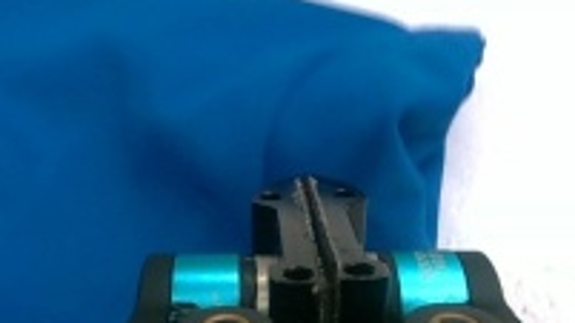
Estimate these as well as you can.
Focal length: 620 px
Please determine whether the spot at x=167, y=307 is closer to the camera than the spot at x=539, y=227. Yes.
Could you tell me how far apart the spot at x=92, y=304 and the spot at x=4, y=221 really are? 3.5 centimeters.
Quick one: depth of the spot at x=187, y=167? 14.0 centimeters.
